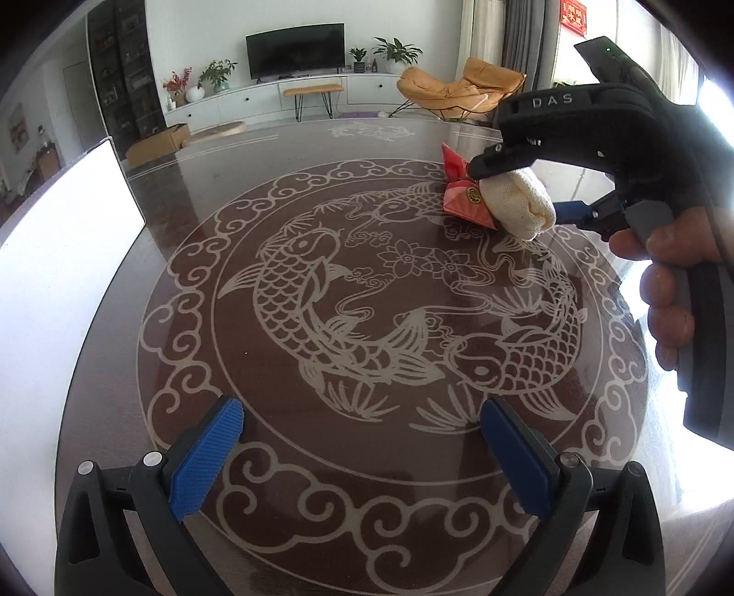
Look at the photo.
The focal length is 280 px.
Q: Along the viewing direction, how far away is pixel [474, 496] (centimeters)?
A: 9.5
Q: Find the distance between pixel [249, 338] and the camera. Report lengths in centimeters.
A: 14.3
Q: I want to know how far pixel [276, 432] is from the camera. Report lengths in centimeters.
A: 11.4
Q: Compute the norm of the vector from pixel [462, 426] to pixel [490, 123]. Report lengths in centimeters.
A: 311.1
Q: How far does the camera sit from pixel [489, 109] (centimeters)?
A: 145.1
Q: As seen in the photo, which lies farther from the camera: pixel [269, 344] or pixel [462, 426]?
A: pixel [269, 344]
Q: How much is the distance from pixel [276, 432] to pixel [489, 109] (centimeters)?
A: 225.7
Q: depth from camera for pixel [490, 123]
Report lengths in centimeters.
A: 212.4
